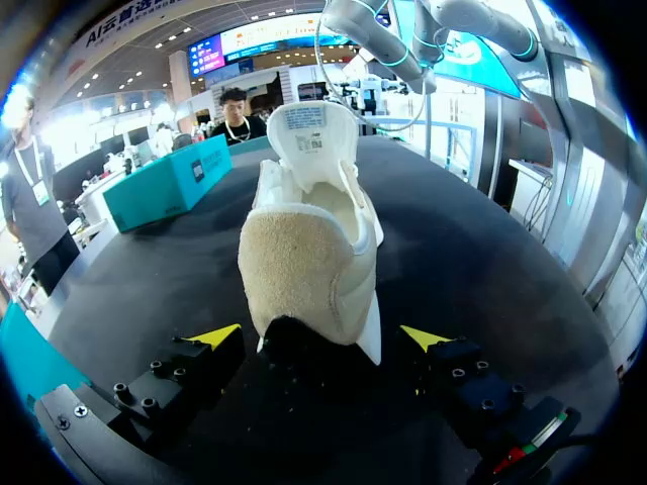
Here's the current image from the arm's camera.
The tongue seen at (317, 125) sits 0.156 m from the camera.
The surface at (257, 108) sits 4.861 m from the camera.
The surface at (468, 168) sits 2.102 m from the camera.
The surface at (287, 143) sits 0.164 m from the camera.
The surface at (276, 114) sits 0.147 m from the camera.
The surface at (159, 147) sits 3.828 m from the camera.
